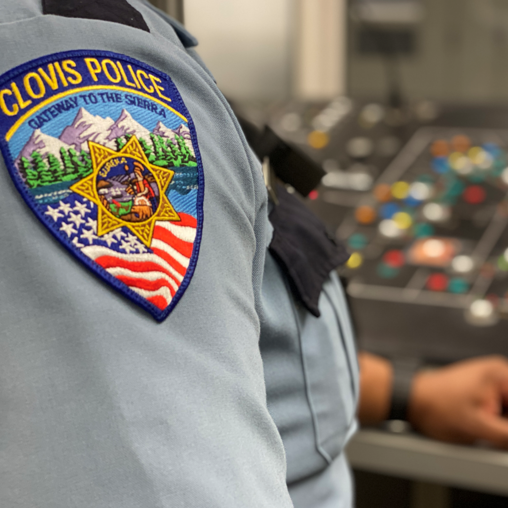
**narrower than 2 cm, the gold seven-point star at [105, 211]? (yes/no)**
No

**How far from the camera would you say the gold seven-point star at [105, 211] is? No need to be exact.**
About 42 cm

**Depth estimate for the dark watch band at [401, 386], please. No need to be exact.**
About 93 cm

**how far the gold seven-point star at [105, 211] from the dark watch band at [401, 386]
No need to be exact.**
About 56 cm

